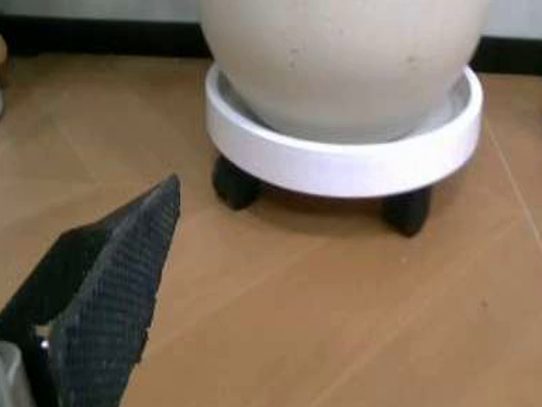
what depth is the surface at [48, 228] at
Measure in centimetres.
62.3
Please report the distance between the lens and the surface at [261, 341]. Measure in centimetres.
46.7
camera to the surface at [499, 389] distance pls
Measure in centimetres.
40.5
